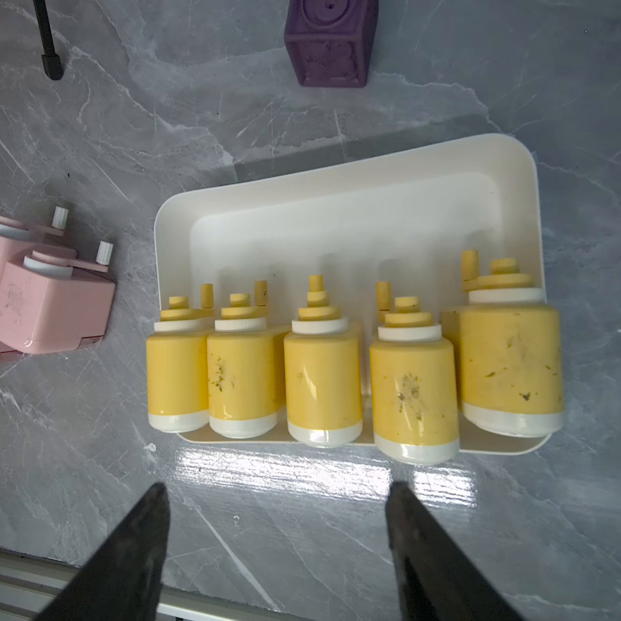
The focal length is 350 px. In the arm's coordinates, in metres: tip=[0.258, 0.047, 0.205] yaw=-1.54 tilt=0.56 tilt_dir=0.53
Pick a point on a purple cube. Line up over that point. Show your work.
Purple cube: at (328, 27)
Spot straight below the gripper: (335, 401)
Gap right in the image ≈ -0.009 m
Gap up in the image ≈ 0.226 m
Image right, in the arm's axes = (cos(yaw), sin(yaw)) = (cos(-1.54), sin(-1.54)) = (0.031, -1.000)
Image up, in the arm's axes = (-sin(yaw), cos(yaw)) = (1.000, 0.031)
Move = gap right * image right + gap up * image up = -0.009 * (0.031, -1.000) + 0.226 * (1.000, 0.031) = (0.226, 0.016) m
Goal = tip + move = (0.258, 0.047) + (0.226, 0.016) = (0.484, 0.063) m
Length of the move = sqrt(0.226^2 + 0.016^2) = 0.227 m
Lined up already (within 0.02 m)? 0.227 >= 0.02, so no
